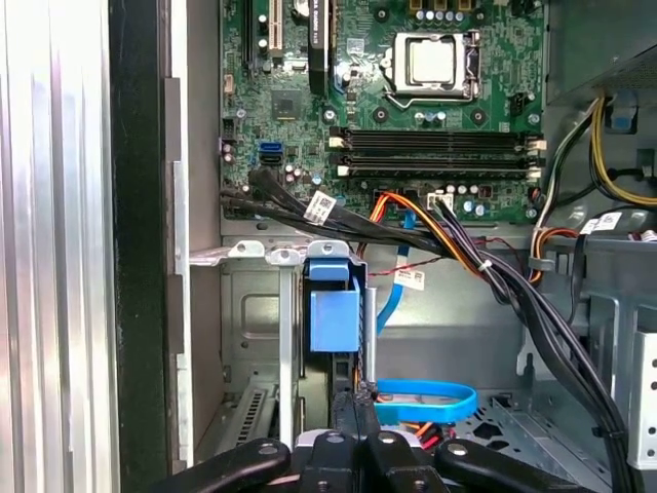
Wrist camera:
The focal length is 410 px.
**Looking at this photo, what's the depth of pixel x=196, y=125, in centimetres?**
I'd say 25.0 cm.

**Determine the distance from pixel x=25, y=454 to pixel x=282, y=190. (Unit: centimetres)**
The distance is about 31.1 cm.

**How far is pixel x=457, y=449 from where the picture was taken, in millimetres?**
Looks like 113 mm.

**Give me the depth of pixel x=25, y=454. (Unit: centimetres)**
I'd estimate 33.2 cm.

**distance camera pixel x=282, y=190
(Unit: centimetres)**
Estimated at 25.5 cm.

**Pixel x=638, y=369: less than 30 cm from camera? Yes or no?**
yes

